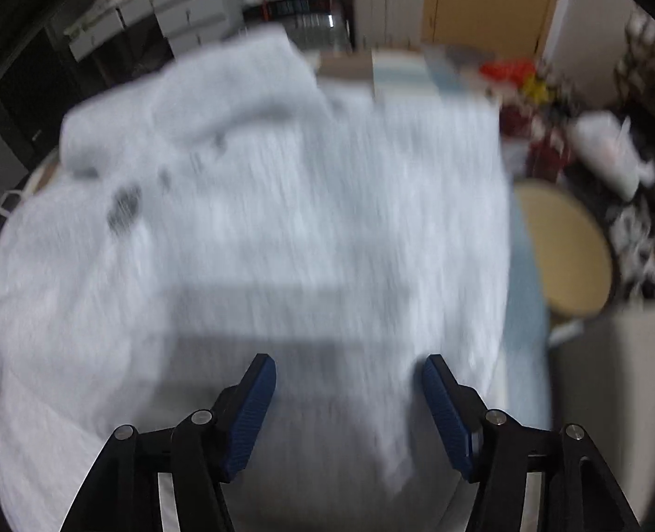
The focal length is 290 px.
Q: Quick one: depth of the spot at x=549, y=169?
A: 599 millimeters
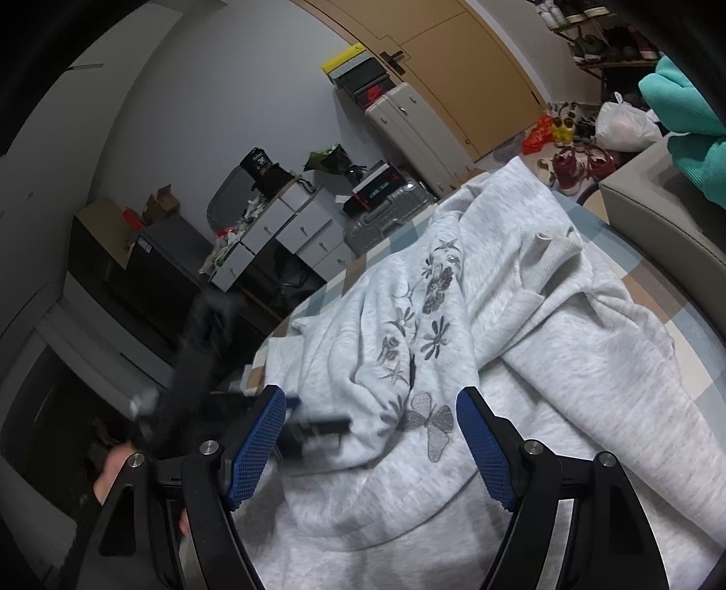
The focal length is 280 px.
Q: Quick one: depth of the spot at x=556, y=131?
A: 943 millimeters
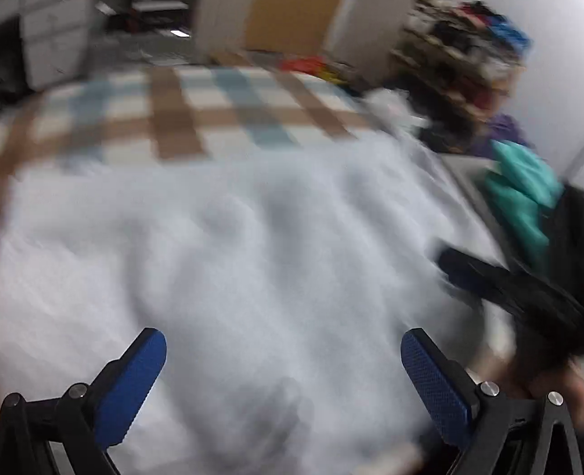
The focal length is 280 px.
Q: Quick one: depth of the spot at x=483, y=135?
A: 958 millimeters
